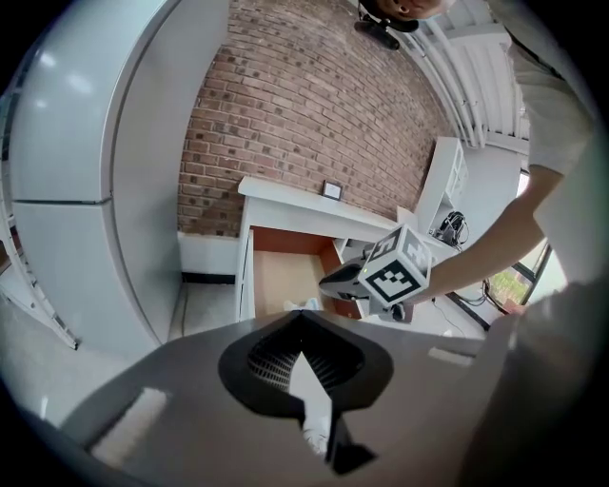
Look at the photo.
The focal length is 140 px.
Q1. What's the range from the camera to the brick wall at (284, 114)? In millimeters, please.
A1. roughly 650mm

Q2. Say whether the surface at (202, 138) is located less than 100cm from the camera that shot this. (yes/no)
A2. yes

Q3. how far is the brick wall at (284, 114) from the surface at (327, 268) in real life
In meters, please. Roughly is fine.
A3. roughly 0.85m

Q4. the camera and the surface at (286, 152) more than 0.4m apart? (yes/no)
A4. yes

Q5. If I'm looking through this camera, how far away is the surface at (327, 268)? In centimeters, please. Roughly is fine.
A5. roughly 52cm

